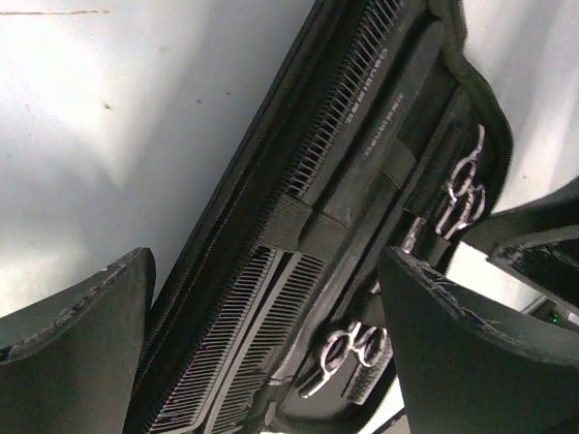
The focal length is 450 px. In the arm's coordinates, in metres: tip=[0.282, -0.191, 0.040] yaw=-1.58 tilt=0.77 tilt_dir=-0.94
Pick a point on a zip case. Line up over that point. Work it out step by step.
Zip case: at (365, 173)
Where the gripper would land: (256, 248)
Offset right in the image ≈ 0.070 m
Offset up in the image ≈ 0.007 m
Image right, in the arm's axes = (cos(yaw), sin(yaw)) = (cos(-1.58), sin(-1.58)) = (-0.009, -1.000)
Image up, in the arm's axes = (-sin(yaw), cos(yaw)) = (1.000, -0.009)
Move = offset right · image right + offset up · image up = 0.070 · (-0.009, -1.000) + 0.007 · (1.000, -0.009) = (0.006, -0.070) m
Target = tip + move = (0.282, -0.191) + (0.006, -0.070) = (0.288, -0.261) m
Distance to move = √(0.006² + (-0.070)²) = 0.070 m
Lined up before moving (within 0.02 m)? 0.070 ≥ 0.02, so no
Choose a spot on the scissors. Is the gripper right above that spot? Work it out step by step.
Scissors: at (465, 194)
Where the gripper would land: (256, 248)
Offset right in the image ≈ 0.171 m
Offset up in the image ≈ -0.034 m (measured parallel to the ground, though from here the point appears above the landing spot)
Image right, in the arm's axes = (cos(yaw), sin(yaw)) = (cos(-1.58), sin(-1.58)) = (-0.009, -1.000)
Image up, in the arm's axes = (-sin(yaw), cos(yaw)) = (1.000, -0.009)
Move = offset right · image right + offset up · image up = 0.171 · (-0.009, -1.000) + (-0.034) · (1.000, -0.009) = (-0.036, -0.171) m
Target = tip + move = (0.282, -0.191) + (-0.036, -0.171) = (0.246, -0.362) m
Distance to move = √((-0.036)² + (-0.171)²) = 0.175 m
Lined up (within 0.02 m)? 0.175 ≥ 0.02, so no
